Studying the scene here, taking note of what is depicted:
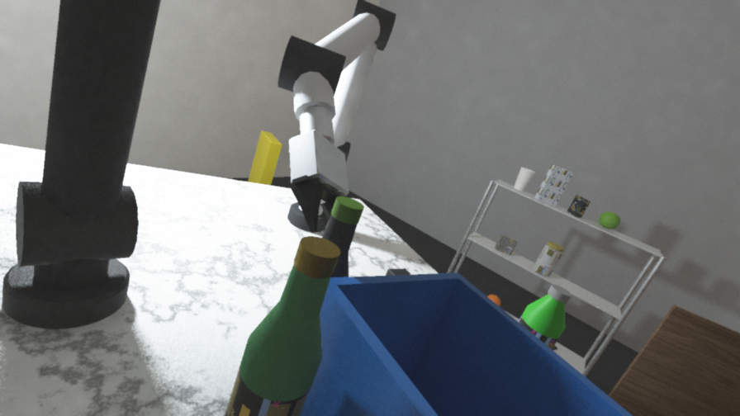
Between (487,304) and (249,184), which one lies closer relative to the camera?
(487,304)

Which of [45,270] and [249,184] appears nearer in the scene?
[45,270]

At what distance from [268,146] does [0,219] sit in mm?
1265

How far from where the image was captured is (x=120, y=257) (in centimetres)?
42.5

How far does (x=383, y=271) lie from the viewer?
78.1cm

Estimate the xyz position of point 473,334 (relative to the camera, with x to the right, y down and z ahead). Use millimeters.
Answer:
(119, 146, 427)

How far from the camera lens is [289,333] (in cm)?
26.6

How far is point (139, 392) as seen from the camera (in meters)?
0.36

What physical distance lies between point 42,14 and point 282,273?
7.115 feet

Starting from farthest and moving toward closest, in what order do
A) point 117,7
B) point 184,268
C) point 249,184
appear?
point 249,184
point 184,268
point 117,7

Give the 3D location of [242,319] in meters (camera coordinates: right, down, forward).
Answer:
(-0.174, 0.152, 0.505)

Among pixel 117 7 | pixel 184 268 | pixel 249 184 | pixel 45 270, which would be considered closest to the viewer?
pixel 117 7

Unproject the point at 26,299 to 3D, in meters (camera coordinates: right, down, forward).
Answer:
(-0.349, 0.093, 0.377)

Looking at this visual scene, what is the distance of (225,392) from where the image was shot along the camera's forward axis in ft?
1.30

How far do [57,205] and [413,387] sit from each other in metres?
0.37

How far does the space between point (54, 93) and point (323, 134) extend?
0.846 feet

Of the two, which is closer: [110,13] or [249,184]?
[110,13]

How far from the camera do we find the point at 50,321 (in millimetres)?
386

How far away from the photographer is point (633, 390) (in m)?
1.34

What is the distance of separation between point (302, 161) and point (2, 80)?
229.2 centimetres

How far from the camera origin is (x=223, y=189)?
88.7 centimetres

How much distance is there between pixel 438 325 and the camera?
46.9 cm

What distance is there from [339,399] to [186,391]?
0.603 ft
